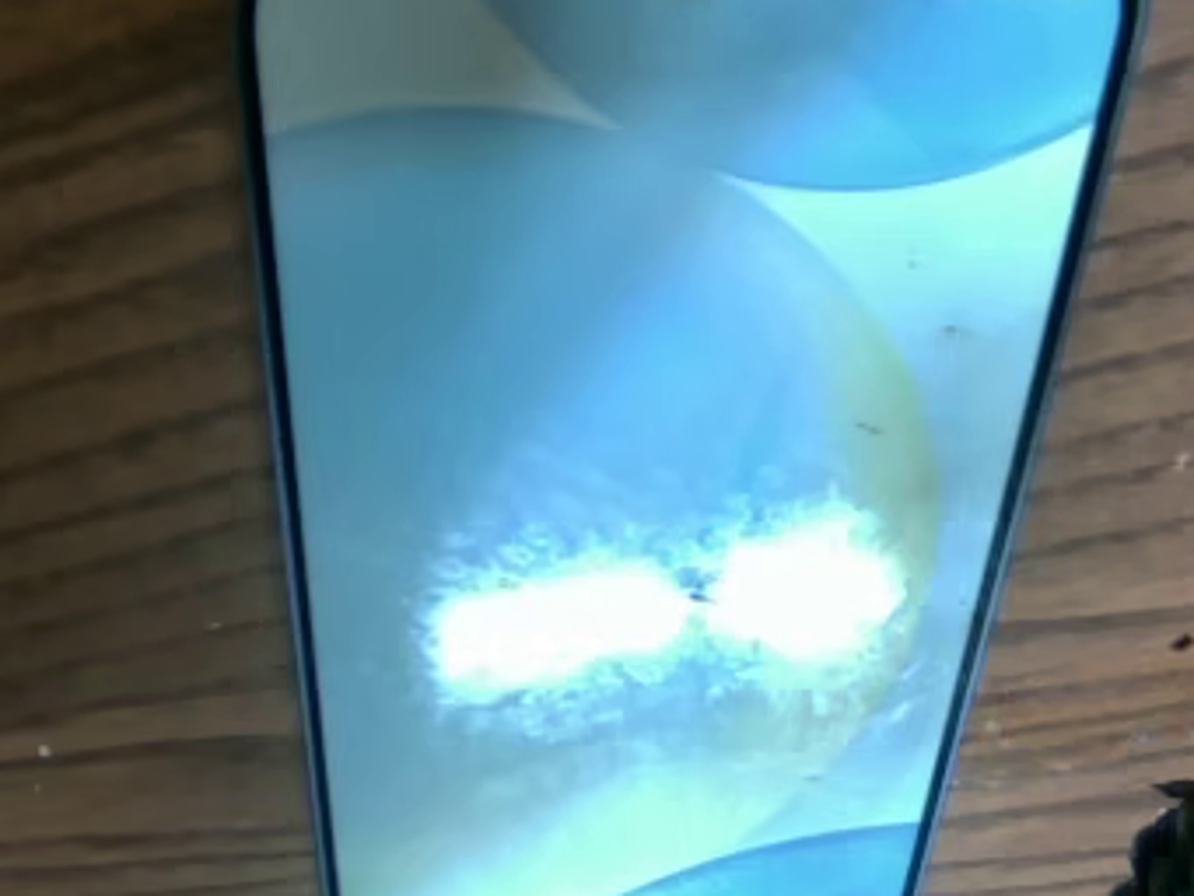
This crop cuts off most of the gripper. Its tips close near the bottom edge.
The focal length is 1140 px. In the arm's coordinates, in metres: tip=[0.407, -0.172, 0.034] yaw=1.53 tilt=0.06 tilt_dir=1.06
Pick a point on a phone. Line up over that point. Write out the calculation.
Phone: at (670, 516)
Where the gripper would land: (491, 651)
Offset right in the picture ≈ 0.017 m
Offset up in the picture ≈ 0.017 m
Picture right, in the arm's axes = (cos(yaw), sin(yaw)) = (cos(1.53), sin(1.53)) = (0.041, 0.999)
Picture up, in the arm's axes = (-sin(yaw), cos(yaw)) = (-0.999, 0.041)
Move = offset right × picture right + offset up × picture up = 0.017 × (0.041, 0.999) + 0.017 × (-0.999, 0.041) = (-0.016, 0.018) m
Goal = tip + move = (0.407, -0.172) + (-0.016, 0.018) = (0.391, -0.154) m
Distance to move = √((-0.016)² + 0.018²) = 0.024 m
Lined up before moving (within 0.02 m)? 0.024 ≥ 0.02, so no
